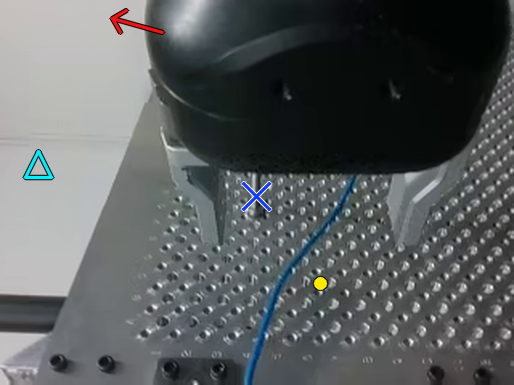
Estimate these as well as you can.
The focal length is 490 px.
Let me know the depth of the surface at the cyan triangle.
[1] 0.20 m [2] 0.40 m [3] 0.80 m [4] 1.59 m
[4] 1.59 m

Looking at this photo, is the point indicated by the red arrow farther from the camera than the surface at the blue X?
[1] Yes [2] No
[1] Yes

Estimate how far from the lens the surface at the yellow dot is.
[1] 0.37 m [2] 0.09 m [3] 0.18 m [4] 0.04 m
[1] 0.37 m

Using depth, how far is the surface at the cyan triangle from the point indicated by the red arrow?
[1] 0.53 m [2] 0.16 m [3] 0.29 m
[1] 0.53 m

